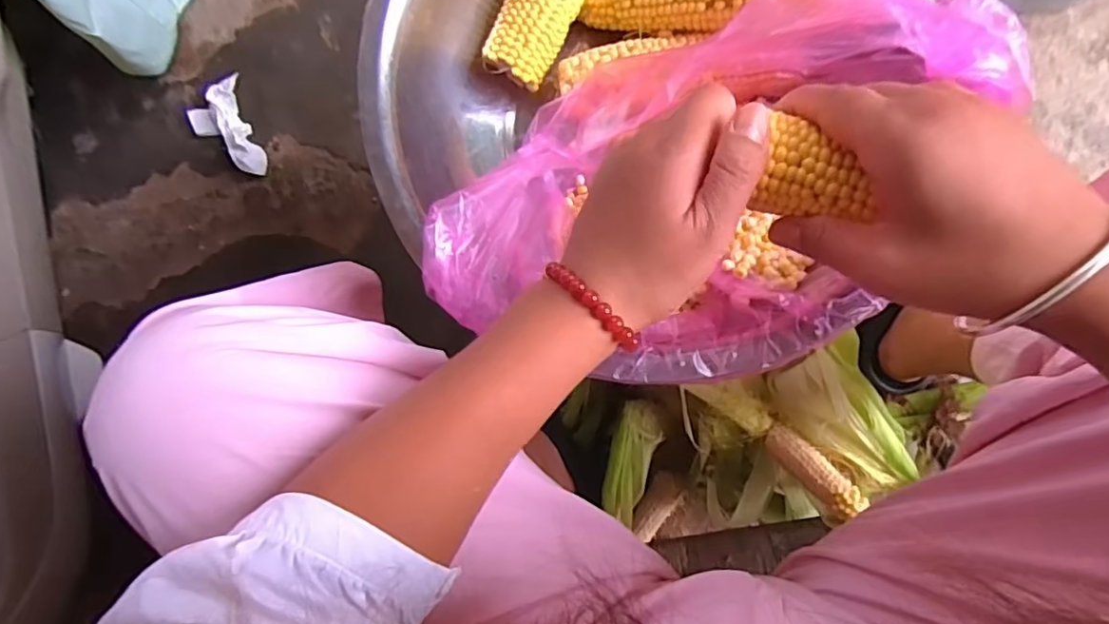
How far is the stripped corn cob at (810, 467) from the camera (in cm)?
54.8
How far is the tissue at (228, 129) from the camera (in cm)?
74.1
